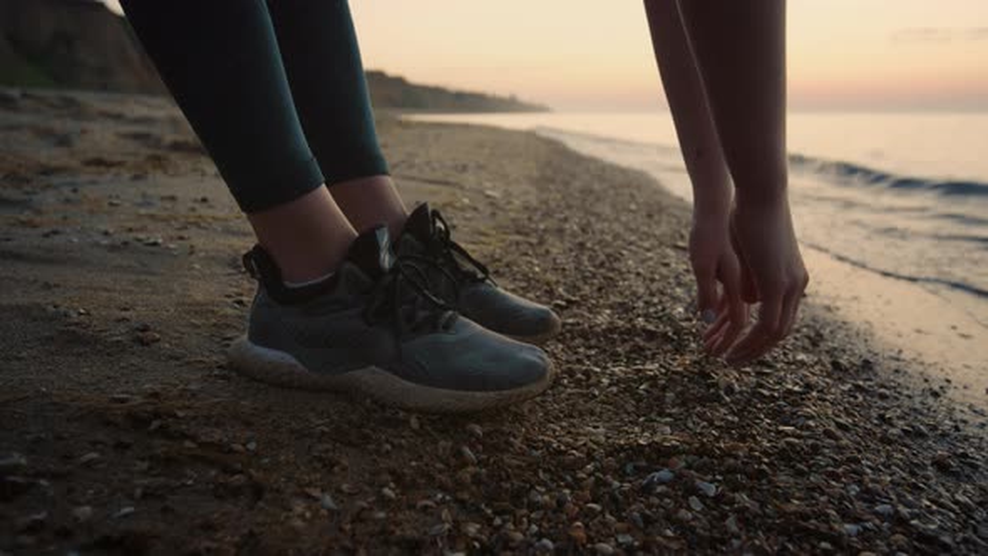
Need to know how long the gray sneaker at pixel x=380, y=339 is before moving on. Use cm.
About 24.6 cm.
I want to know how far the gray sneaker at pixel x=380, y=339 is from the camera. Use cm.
About 66.7 cm.
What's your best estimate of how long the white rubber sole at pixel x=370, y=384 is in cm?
About 24.9 cm.
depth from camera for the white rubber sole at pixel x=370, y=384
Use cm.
About 66.4 cm.
